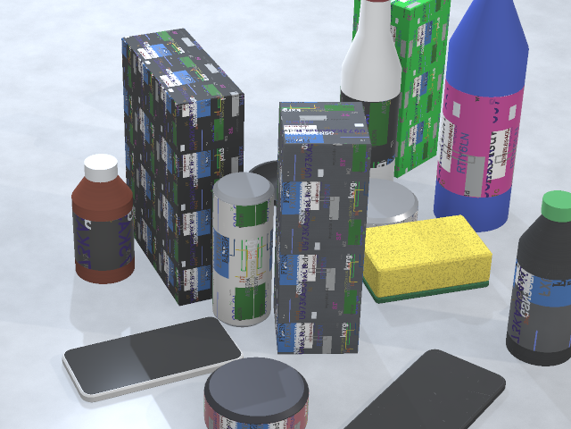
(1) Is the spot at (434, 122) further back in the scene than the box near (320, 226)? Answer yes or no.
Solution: Yes.
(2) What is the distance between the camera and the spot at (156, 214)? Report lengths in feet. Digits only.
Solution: 4.4
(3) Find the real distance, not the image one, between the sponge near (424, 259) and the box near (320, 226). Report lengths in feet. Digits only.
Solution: 0.6
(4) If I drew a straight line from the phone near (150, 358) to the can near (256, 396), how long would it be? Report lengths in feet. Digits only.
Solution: 0.4
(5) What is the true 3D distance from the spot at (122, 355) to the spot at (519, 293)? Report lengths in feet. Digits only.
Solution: 1.1
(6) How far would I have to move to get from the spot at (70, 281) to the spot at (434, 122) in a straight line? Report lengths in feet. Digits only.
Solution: 1.4
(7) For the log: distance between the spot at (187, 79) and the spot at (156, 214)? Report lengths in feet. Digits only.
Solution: 0.5
